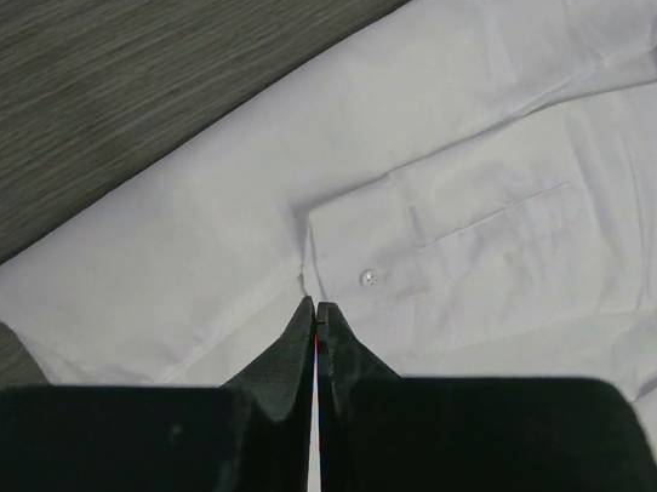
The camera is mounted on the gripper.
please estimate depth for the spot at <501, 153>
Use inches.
around 11.0 inches
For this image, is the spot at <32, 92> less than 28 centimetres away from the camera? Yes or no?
yes
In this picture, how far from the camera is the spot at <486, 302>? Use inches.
around 11.7 inches
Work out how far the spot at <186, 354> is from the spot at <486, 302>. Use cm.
around 18.1 centimetres
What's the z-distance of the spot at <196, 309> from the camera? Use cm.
around 23.3 centimetres
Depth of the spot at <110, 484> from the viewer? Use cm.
around 3.0 centimetres
